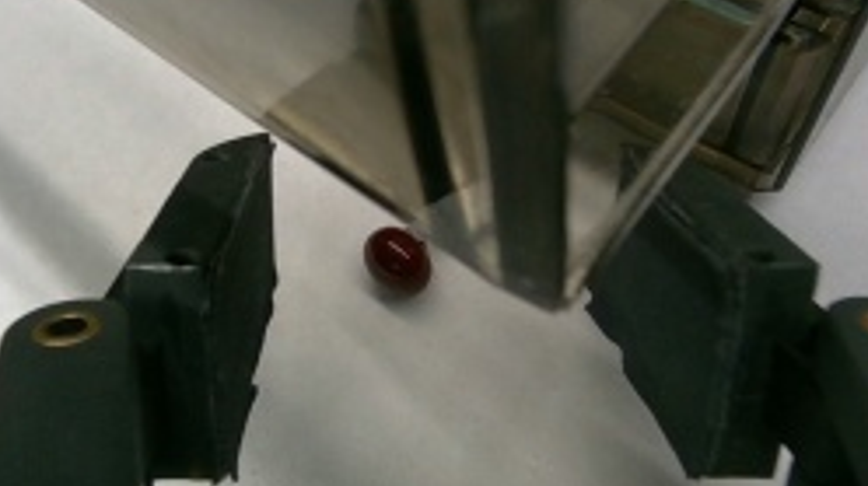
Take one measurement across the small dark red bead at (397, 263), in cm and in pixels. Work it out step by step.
Real size ≈ 1.0 cm
Opposite edges: (365, 263), (432, 263)
Apparent size = 432 - 365 = 67 px
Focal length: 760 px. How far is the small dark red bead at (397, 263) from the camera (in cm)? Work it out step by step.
Depth = focal length * real size / apparent size = 760 * 1.0 / 67 = 11.3 cm
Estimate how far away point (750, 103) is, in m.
0.106
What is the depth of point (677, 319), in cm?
7.3
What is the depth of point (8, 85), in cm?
16.4
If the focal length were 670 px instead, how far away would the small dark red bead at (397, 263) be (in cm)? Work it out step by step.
Depth = focal length * real size / apparent size = 670 * 1.0 / 67 = 10.0 cm
